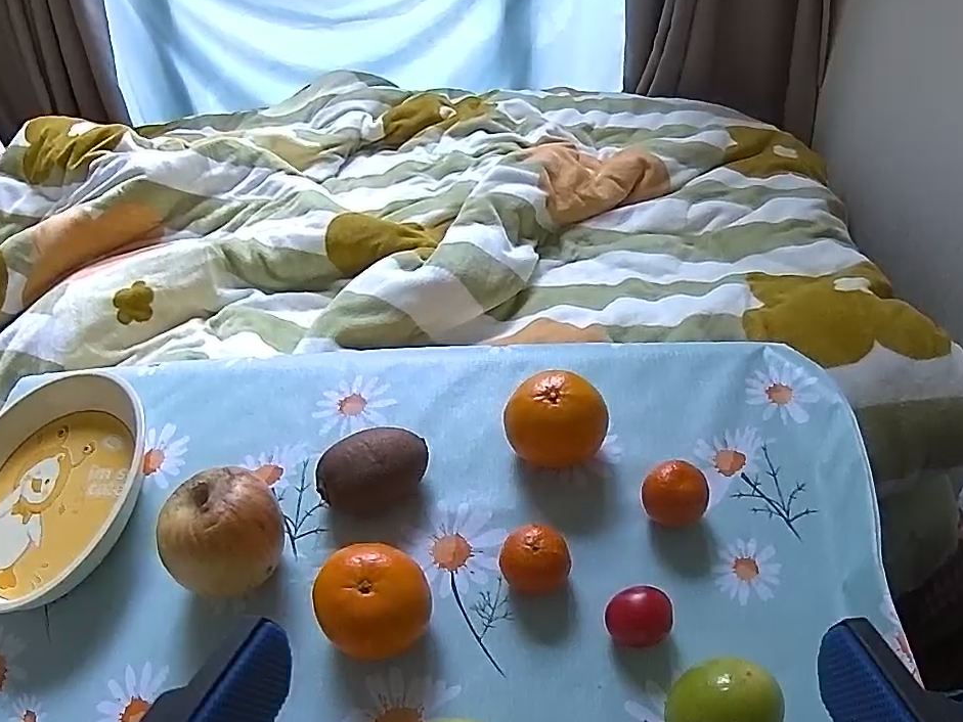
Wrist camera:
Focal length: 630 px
Which is the far one, the rumpled striped quilt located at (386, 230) or the brown kiwi?
=> The rumpled striped quilt
Which is the far one, the wrinkled yellowish apple or the small tangerine?
=> The small tangerine
Would you mind estimating how wide the brown kiwi is?
=> 45 mm
Work out how far the red cherry tomato is from the camera's viewpoint.
=> 295 mm
